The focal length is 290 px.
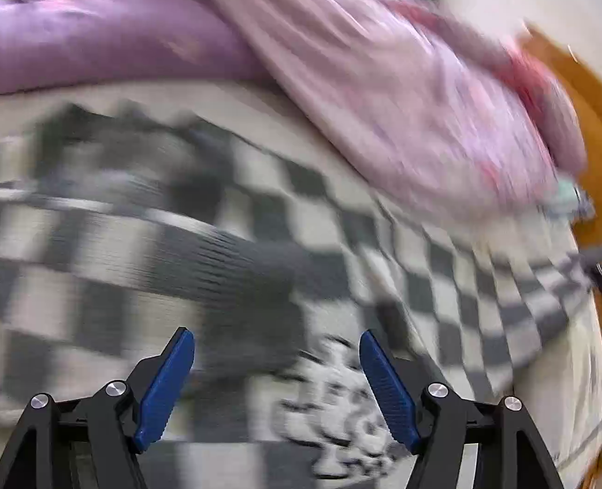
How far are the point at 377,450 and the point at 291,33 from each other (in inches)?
18.09

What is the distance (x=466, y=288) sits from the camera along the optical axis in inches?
12.09

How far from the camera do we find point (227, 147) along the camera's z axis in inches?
10.37

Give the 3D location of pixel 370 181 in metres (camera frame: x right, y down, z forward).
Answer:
(0.083, -0.074, 0.324)

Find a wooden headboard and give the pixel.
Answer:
(601,155)

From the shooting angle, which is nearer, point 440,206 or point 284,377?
point 284,377

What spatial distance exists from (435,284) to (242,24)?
40.3cm

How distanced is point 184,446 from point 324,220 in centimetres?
22.1

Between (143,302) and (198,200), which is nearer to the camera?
(143,302)

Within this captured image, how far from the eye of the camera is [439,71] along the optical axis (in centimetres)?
36.9

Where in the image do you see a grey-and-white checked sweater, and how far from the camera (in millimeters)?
[68, 285], 149 millimeters

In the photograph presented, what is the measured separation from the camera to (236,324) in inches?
7.43

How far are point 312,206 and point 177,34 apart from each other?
0.928 feet

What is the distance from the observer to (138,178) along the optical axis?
21.1 centimetres

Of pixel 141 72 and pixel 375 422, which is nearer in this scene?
pixel 375 422

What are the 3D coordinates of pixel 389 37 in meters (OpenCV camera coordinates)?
(0.143, -0.318, 0.333)

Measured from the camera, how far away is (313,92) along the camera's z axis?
0.32 metres

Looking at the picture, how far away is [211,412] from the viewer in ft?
0.50

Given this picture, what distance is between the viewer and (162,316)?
0.561 ft

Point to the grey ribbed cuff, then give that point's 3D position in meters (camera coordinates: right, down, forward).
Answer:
(240, 281), at (-0.045, 0.027, 0.205)
